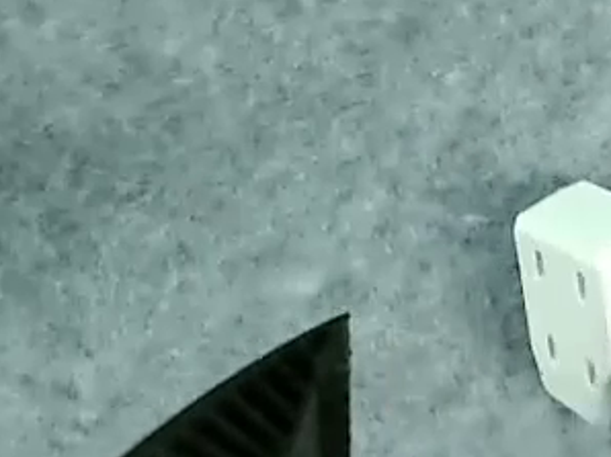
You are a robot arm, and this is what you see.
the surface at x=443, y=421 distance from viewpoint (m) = 0.219
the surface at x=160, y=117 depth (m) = 0.189
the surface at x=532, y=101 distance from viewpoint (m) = 0.181
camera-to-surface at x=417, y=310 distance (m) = 0.206
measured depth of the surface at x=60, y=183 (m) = 0.198
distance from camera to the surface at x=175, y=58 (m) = 0.183
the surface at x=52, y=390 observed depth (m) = 0.222
